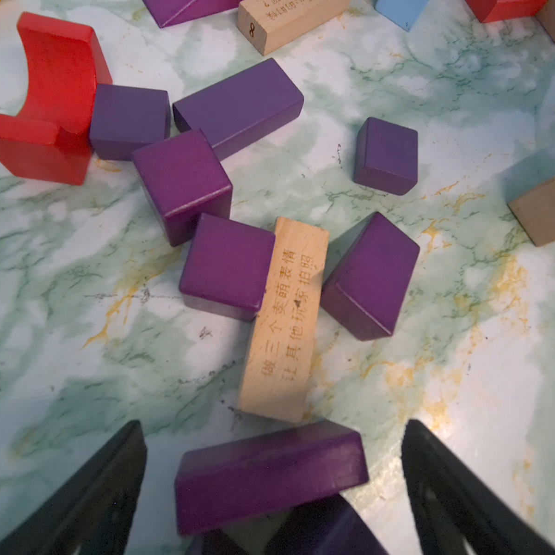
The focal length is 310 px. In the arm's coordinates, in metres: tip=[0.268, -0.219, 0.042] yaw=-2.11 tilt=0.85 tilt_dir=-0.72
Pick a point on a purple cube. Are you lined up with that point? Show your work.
Purple cube: pixel (365, 287)
Going straight down, the gripper lands at: (252, 424)
Offset right in the image ≈ 0.043 m
Offset up in the image ≈ 0.049 m
Image right, in the arm's axes = (cos(yaw), sin(yaw)) = (cos(-2.11), sin(-2.11)) = (-0.513, -0.858)
Image up, in the arm's axes = (-sin(yaw), cos(yaw)) = (0.858, -0.513)
Move = offset right · image right + offset up · image up = 0.043 · (-0.513, -0.858) + 0.049 · (0.858, -0.513) = (0.020, -0.062) m
New position = tip + move = (0.268, -0.219) + (0.020, -0.062) = (0.288, -0.281) m
Length of the move = √(0.020² + (-0.062)²) = 0.065 m
Lined up (within 0.02 m)? 0.065 ≥ 0.02, so no
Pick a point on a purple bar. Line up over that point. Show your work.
Purple bar: pixel (244, 107)
Going straight down, the gripper lands at: (252, 424)
Offset right in the image ≈ -0.008 m
Offset up in the image ≈ 0.134 m
Image right, in the arm's axes = (cos(yaw), sin(yaw)) = (cos(-2.11), sin(-2.11)) = (-0.513, -0.858)
Image up, in the arm's axes = (-sin(yaw), cos(yaw)) = (0.858, -0.513)
Move = offset right · image right + offset up · image up = -0.008 · (-0.513, -0.858) + 0.134 · (0.858, -0.513) = (0.119, -0.062) m
New position = tip + move = (0.268, -0.219) + (0.119, -0.062) = (0.387, -0.281) m
Length of the move = √(0.119² + (-0.062)²) = 0.134 m
Lined up already (within 0.02 m)? 0.134 ≥ 0.02, so no
